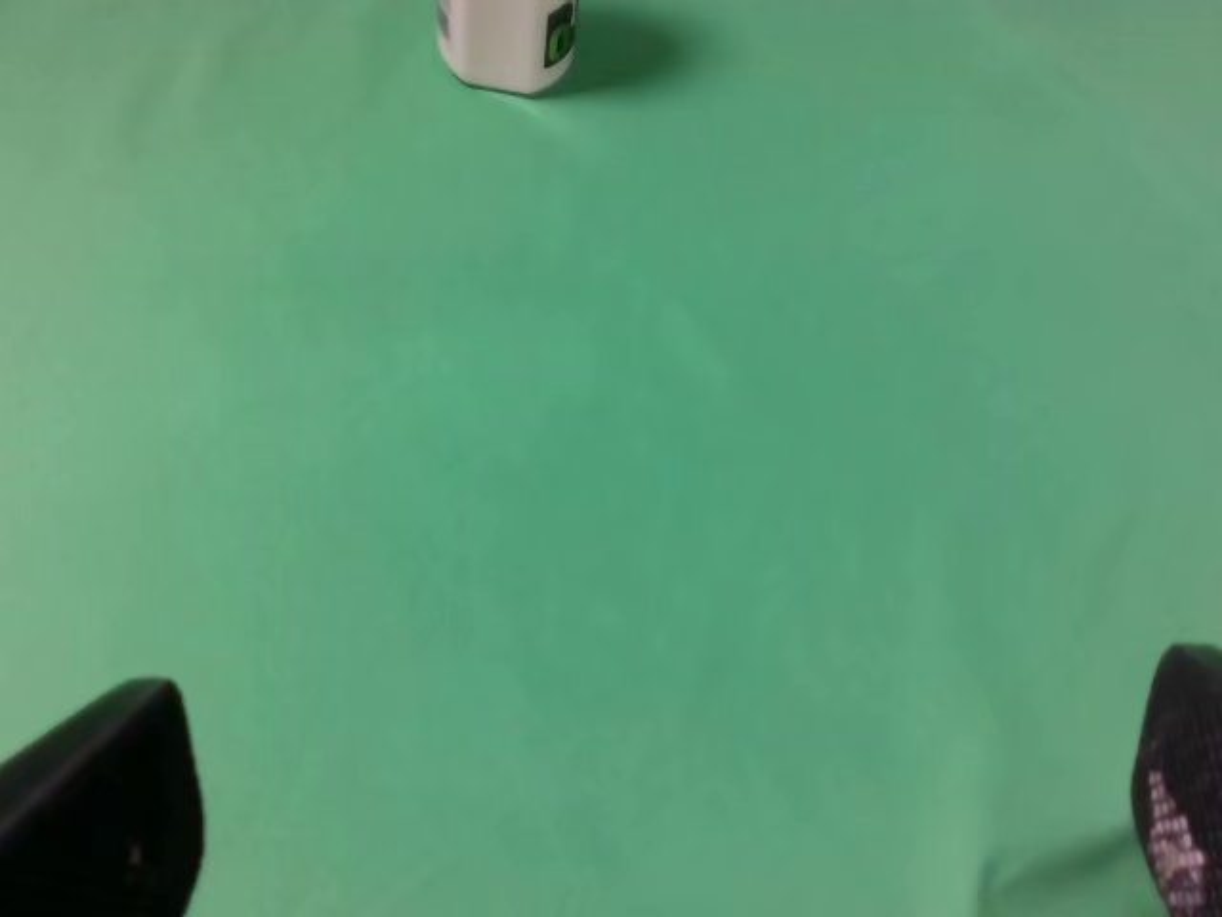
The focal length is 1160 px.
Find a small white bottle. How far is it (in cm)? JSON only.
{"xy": [510, 46], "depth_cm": 46.8}
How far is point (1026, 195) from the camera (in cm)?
49.5
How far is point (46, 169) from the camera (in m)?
0.43
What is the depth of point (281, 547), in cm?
36.9
